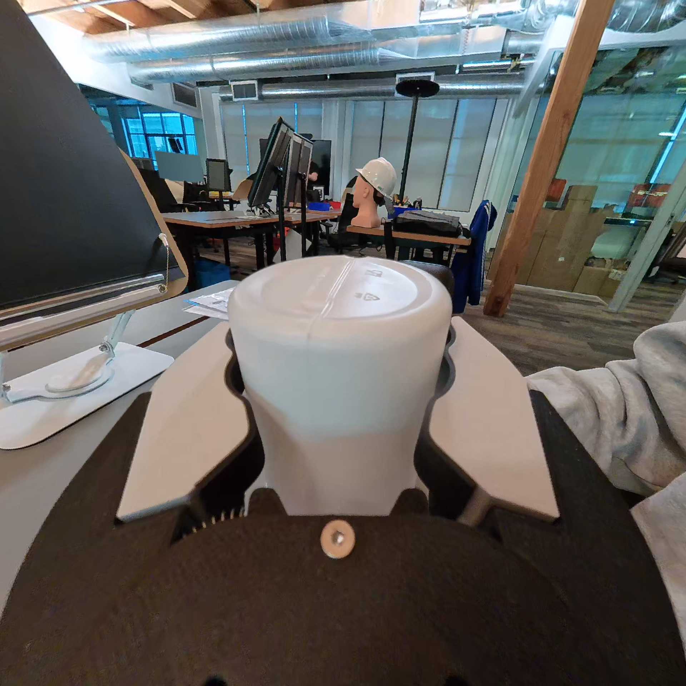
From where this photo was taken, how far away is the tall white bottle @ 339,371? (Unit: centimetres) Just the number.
7.8
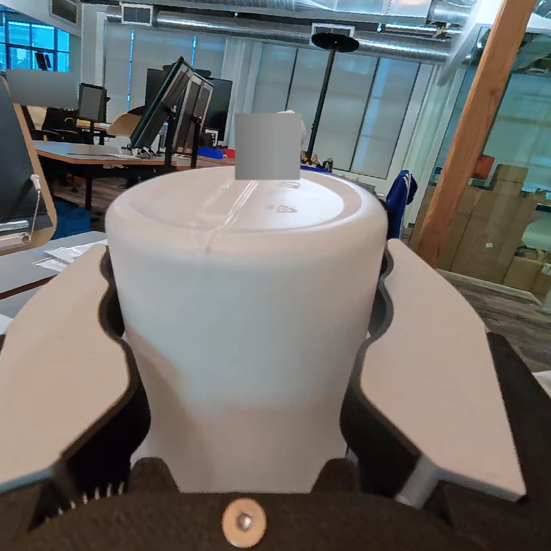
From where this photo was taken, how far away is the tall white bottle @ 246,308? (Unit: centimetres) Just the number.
7.7
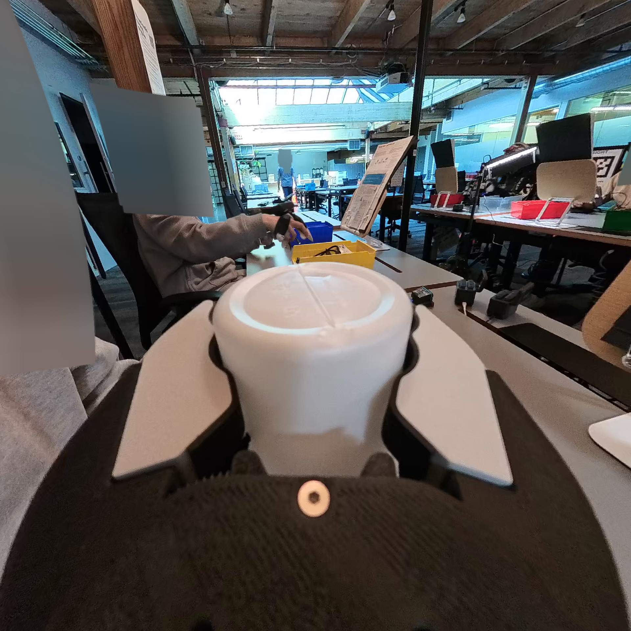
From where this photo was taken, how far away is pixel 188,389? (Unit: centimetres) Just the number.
7.7
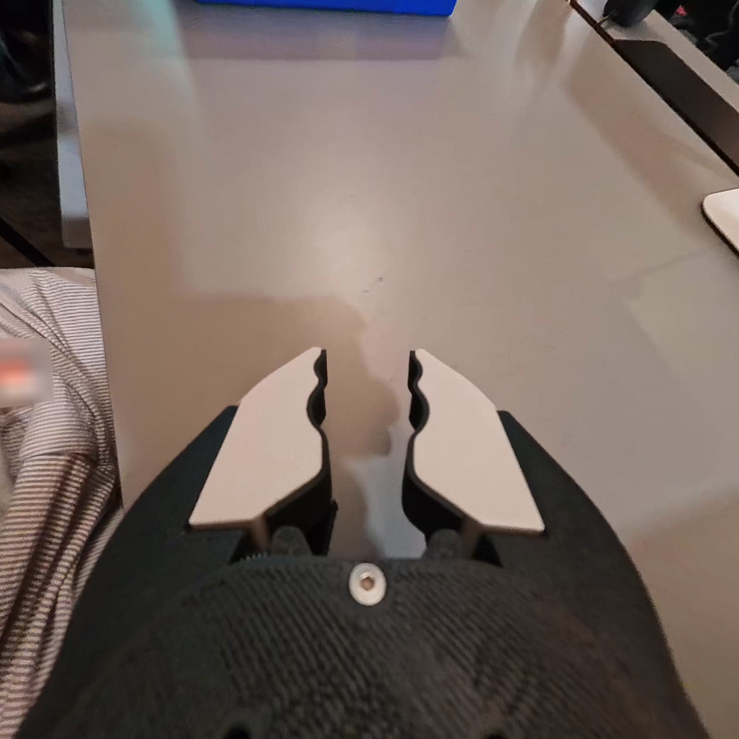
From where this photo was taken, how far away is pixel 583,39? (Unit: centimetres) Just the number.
38.8
